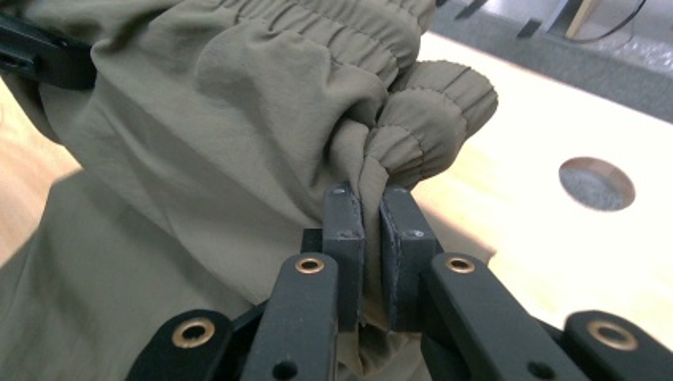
Checking the point at 130,59 against the point at 184,237, the farther from the camera turns out to be the point at 184,237.
The point at 616,30 is at a depth of 49.9 in.
The estimated distance from the point at 130,59 to the point at 616,30 is 66.1 in.
Ranking the point at 175,191 and the point at 389,189 by depth, the farther comes out as the point at 175,191.
The distance from the point at 413,70 to the point at 248,169 is 2.9 in.
The point at 413,70 is at a depth of 5.4 in.
